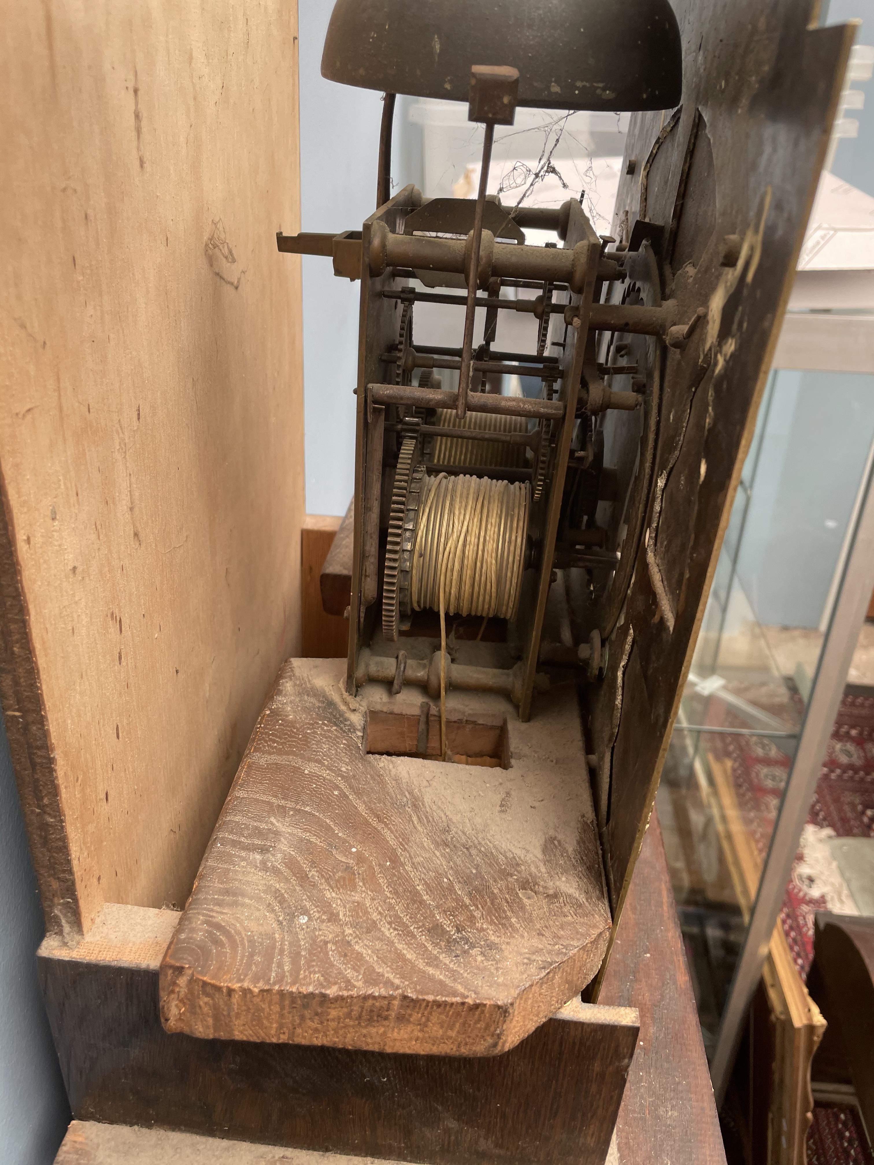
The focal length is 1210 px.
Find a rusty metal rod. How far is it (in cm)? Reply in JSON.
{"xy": [500, 259], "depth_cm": 41.4}
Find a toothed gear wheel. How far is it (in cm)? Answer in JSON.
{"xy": [401, 539], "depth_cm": 47.7}
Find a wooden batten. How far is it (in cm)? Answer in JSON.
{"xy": [312, 592], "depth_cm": 71.0}
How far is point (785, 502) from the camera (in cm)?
90.0
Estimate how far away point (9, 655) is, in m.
0.337
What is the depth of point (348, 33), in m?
0.403
